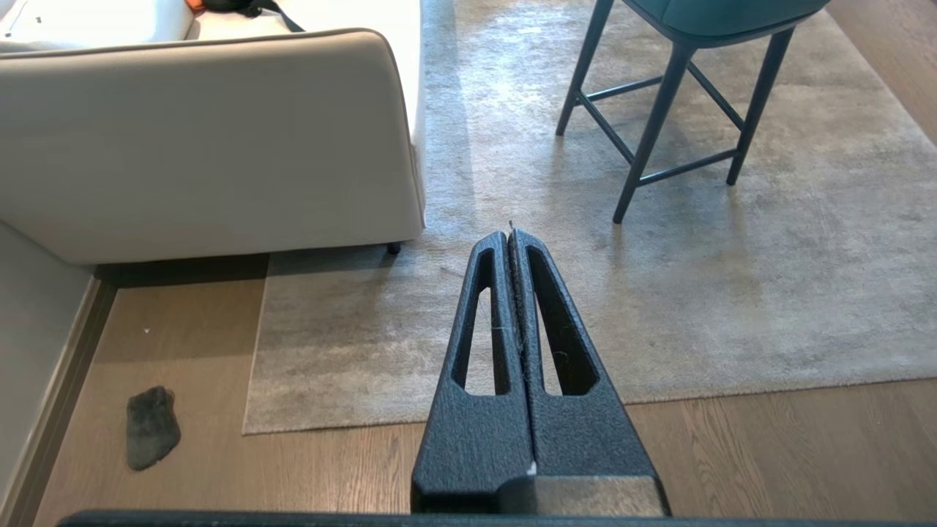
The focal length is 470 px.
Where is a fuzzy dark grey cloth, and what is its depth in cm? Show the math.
Position in the image: (154, 434)
Edges: (153, 387), (153, 463)
Apparent size = 463 − 387 = 76 px
True size ≈ 16.5 cm
Distance = focal length × true size ÷ apparent size = 470 × 16.5 ÷ 76 = 102.0 cm
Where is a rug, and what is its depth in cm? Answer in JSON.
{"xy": [756, 288], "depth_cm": 118.6}
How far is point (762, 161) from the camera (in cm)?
139.5
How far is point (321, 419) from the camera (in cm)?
104.5
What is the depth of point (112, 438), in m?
1.040
